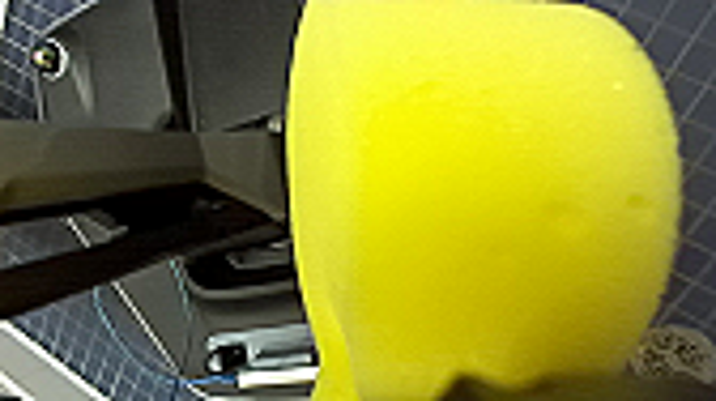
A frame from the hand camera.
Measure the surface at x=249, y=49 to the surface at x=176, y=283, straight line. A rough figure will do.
approx. 31 cm
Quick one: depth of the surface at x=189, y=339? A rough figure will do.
approx. 46 cm
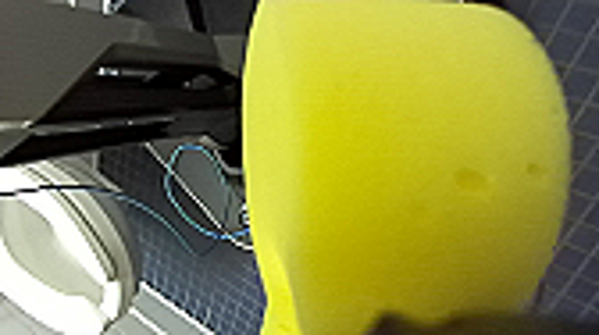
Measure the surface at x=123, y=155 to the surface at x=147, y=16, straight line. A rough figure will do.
approx. 63 cm
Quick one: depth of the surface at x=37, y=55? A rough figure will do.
approx. 18 cm
